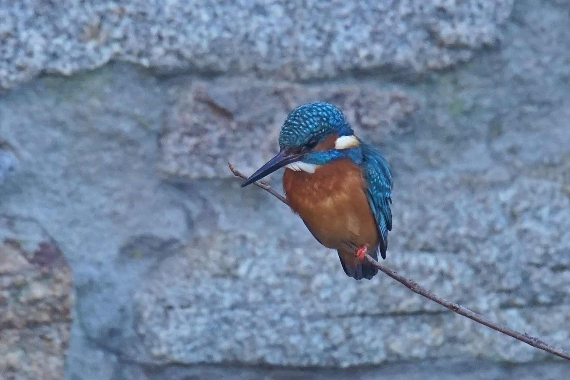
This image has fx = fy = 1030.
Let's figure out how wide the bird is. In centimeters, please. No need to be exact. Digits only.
7
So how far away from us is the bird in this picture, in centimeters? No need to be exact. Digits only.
69
